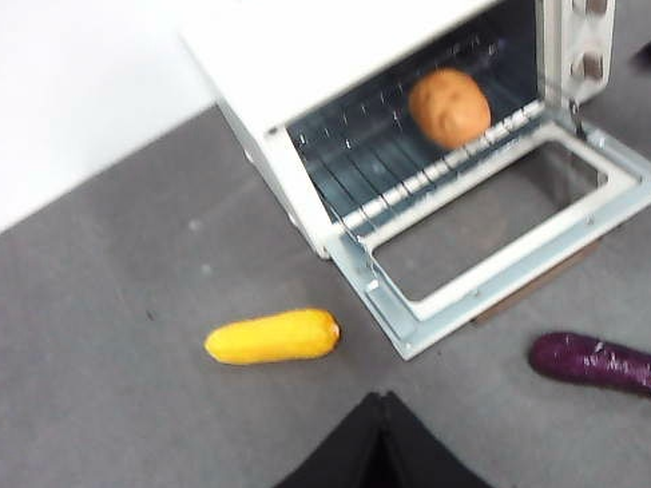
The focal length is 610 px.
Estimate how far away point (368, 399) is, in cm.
12.6
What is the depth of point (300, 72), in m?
0.483
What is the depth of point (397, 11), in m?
0.496
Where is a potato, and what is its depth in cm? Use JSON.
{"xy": [451, 106], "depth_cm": 57.5}
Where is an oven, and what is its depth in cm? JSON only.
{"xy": [345, 22], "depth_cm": 50.5}
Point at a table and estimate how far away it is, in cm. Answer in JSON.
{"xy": [102, 409], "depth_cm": 60.6}
